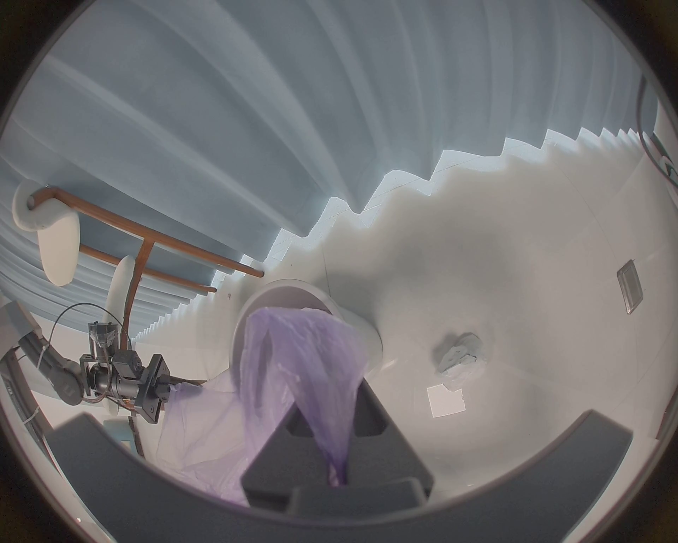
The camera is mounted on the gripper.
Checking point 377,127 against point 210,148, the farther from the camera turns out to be point 377,127.
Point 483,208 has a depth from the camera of 0.38 metres.
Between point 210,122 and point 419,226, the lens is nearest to point 210,122.
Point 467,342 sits 0.30 metres from the camera.
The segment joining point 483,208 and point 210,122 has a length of 0.64 metres.
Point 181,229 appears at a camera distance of 0.41 metres.
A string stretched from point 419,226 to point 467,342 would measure 0.30 metres.
